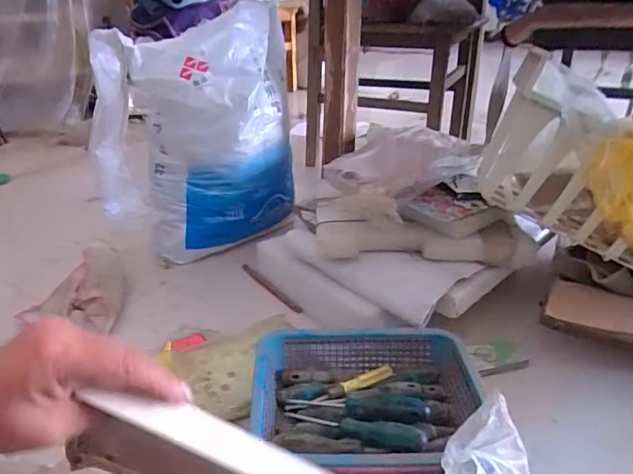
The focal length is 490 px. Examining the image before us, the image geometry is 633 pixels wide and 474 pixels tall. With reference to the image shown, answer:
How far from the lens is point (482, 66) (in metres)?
1.608

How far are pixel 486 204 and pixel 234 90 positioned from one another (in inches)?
18.33

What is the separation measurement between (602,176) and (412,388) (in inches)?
14.31

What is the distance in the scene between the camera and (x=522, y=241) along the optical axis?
2.735 ft

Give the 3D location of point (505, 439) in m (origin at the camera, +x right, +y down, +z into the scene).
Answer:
(0.191, 0.206, 0.508)

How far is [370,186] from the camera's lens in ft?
2.637

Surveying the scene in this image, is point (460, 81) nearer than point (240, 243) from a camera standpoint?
No

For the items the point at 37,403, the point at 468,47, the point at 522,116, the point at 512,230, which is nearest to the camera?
the point at 37,403

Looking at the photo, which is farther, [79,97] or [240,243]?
[79,97]

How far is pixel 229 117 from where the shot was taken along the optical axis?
33.54 inches

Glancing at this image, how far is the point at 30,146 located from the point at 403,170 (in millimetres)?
1513

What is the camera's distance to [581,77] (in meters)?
1.745

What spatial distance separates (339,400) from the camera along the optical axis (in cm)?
63.6

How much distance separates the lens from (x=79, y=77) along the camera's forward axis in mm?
1748

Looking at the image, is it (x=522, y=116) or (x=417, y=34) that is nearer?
(x=522, y=116)

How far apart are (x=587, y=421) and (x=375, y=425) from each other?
0.336 m

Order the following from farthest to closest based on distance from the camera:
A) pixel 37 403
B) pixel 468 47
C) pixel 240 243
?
pixel 468 47
pixel 240 243
pixel 37 403

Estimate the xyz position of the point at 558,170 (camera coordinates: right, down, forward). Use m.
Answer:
(0.352, -0.097, 0.737)

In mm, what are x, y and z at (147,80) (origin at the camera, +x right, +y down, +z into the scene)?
(-276, -255, 780)

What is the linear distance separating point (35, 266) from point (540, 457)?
0.984m

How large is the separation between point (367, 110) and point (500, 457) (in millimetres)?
1282

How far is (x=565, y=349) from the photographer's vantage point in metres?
0.867

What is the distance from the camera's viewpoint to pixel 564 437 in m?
0.671
